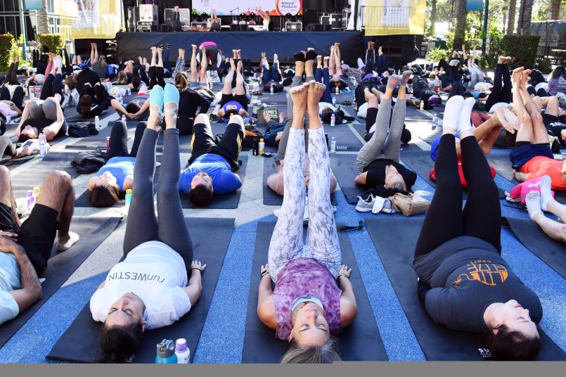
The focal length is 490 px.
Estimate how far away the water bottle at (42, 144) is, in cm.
628.3
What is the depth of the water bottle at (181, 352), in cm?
235.4
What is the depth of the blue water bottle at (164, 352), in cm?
230.9
